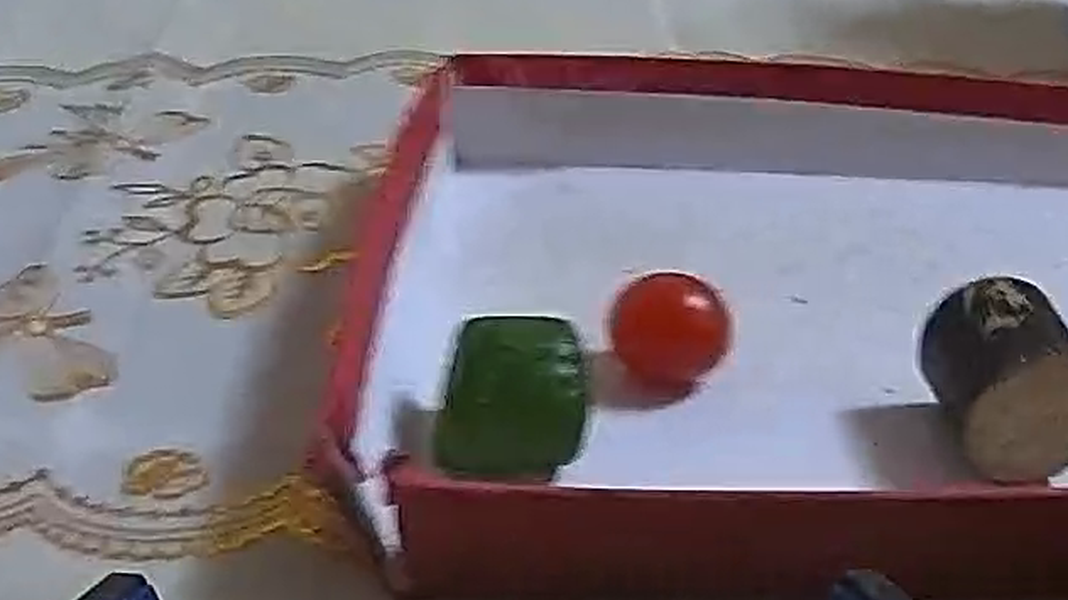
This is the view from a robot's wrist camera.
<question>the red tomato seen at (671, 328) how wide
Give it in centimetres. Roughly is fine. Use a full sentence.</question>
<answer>Edge to edge, the red tomato seen at (671, 328) spans 3 centimetres.</answer>
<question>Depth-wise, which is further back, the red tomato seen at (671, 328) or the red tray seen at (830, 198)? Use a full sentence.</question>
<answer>Measured from the camera, the farther of the red tomato seen at (671, 328) and the red tray seen at (830, 198) is the red tray.</answer>
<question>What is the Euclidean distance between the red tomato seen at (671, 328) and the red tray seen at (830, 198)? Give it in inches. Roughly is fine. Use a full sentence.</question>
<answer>The red tomato seen at (671, 328) and the red tray seen at (830, 198) sit about 5 inches from each other.</answer>
